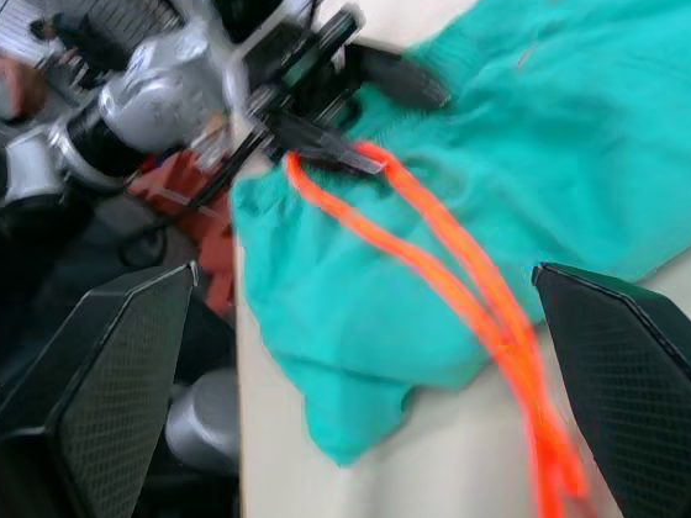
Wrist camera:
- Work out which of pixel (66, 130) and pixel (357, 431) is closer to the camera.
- Pixel (357, 431)
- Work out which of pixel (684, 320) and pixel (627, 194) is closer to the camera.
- Pixel (684, 320)
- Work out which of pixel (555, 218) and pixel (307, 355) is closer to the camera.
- Pixel (555, 218)
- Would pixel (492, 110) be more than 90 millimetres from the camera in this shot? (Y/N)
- Y
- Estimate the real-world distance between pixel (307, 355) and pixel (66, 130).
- Approx. 273 millimetres
